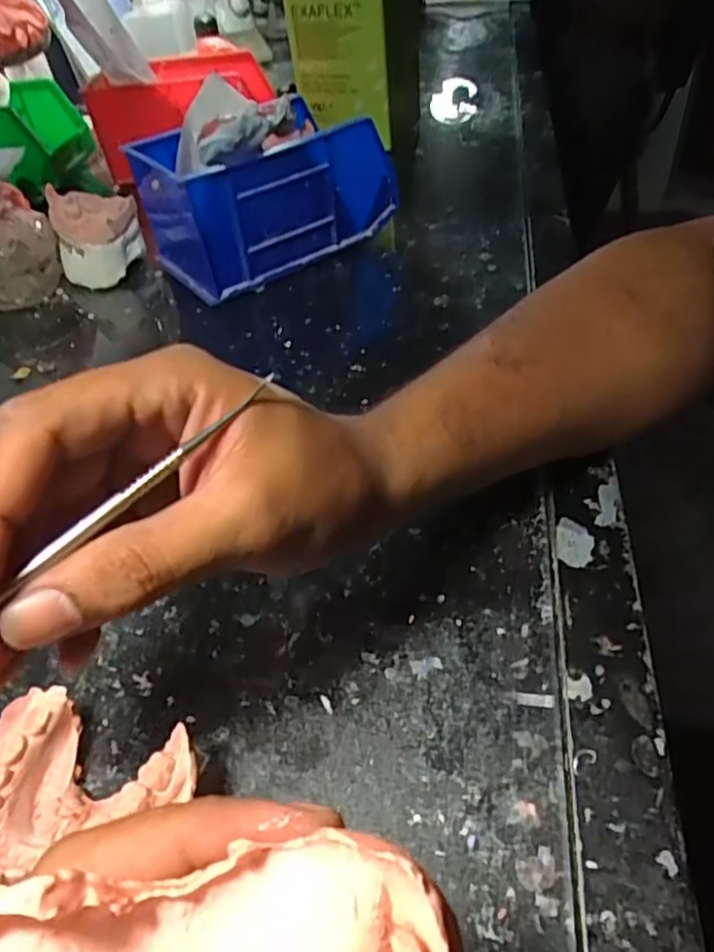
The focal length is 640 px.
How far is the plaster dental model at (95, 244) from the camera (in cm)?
49.4
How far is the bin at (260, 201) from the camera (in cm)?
48.4
